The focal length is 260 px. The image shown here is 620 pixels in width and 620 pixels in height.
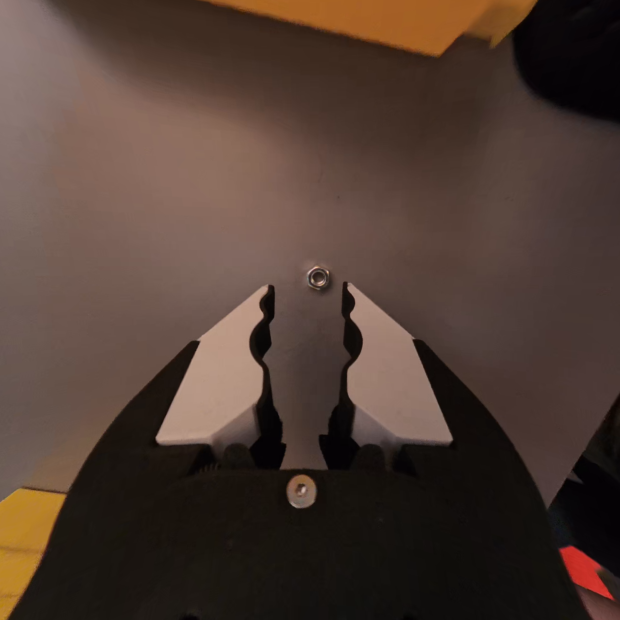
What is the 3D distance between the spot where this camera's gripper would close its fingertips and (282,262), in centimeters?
5.3

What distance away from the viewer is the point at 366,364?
83 millimetres

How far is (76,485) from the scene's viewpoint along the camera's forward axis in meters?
0.055

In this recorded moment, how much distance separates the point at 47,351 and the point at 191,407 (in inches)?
9.10

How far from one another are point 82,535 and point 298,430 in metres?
0.204

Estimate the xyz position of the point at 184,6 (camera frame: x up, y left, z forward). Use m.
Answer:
(0.181, 0.074, 0.155)

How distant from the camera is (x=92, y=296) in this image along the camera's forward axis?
20.1 cm

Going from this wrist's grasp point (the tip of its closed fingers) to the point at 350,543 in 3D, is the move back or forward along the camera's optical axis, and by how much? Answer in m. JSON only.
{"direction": "back", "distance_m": 0.109}

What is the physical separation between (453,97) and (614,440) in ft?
1.108

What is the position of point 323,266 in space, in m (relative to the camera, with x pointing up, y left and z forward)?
(0.033, -0.010, 0.198)

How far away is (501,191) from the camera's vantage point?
0.186 meters

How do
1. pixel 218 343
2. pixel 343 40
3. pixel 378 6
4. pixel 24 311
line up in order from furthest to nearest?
pixel 24 311, pixel 343 40, pixel 378 6, pixel 218 343

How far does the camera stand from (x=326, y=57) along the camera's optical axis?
0.533ft

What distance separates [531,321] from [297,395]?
202 millimetres

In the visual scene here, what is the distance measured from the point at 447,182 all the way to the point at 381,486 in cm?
20.0

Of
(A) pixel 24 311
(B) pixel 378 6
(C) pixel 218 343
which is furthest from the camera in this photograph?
(A) pixel 24 311

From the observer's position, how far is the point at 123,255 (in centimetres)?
19.3

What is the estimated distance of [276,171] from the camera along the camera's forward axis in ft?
0.591

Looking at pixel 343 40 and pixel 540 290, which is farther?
pixel 540 290

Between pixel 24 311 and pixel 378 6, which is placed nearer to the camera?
pixel 378 6

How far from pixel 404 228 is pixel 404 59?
4.02 inches

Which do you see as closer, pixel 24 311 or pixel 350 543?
pixel 350 543

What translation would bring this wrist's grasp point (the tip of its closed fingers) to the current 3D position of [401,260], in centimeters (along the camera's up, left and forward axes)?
(2.3, -7.1, 4.5)

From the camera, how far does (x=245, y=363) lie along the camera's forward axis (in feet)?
0.276

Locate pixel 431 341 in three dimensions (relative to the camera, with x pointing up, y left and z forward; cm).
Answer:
(-2.6, -10.1, 21.6)

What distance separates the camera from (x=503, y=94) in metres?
0.169

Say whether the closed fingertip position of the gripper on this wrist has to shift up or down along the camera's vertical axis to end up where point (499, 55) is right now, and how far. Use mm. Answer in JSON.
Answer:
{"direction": "up", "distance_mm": 146}
